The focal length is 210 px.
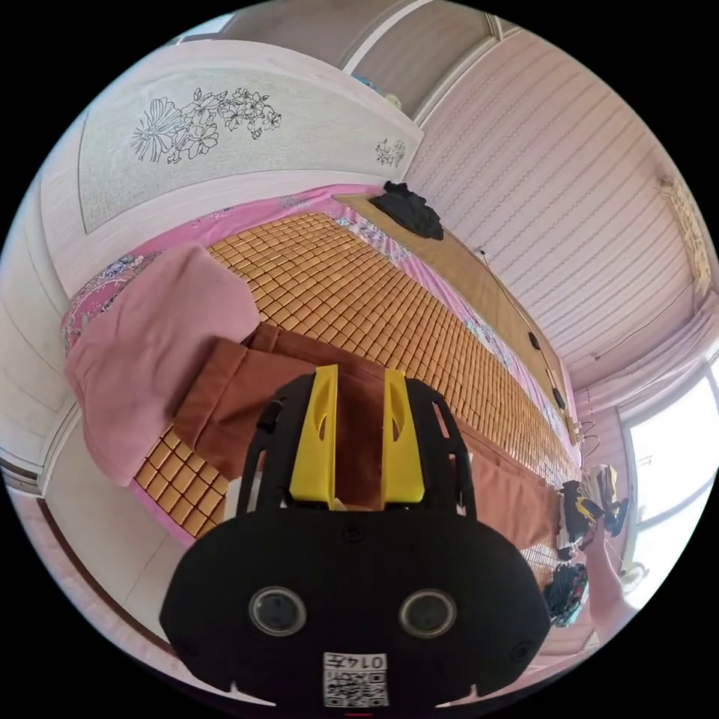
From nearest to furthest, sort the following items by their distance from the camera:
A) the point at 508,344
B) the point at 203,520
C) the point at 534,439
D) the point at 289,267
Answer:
the point at 203,520, the point at 289,267, the point at 534,439, the point at 508,344

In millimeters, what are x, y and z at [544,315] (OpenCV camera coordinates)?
(1665, -463, 1438)

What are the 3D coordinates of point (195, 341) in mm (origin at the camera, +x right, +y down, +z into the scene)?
(-214, -33, 223)

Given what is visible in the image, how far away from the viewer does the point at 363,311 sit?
1.717 feet

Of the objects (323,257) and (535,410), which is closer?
(323,257)

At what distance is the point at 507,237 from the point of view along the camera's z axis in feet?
3.985

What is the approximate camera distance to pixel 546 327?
1487 mm

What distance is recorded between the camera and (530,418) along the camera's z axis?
726mm

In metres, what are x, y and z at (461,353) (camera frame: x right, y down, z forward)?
(0.337, -0.045, 0.653)

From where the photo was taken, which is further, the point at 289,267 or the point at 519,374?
the point at 519,374

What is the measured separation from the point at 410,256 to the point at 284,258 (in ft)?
1.826

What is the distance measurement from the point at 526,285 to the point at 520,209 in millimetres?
644

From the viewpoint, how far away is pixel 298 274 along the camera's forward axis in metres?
0.485

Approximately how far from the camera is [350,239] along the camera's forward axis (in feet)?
2.185

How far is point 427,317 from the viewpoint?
0.644 m

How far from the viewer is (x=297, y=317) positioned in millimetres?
426

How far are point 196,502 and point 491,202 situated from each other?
2.079 m

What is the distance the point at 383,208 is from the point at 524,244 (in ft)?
3.900

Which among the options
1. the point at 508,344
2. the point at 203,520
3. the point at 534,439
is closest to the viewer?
the point at 203,520

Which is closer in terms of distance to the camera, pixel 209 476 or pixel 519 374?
pixel 209 476

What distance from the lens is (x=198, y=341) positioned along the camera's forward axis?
22.5cm

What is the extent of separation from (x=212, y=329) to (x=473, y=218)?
1855mm

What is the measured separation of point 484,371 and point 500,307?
70.4 centimetres
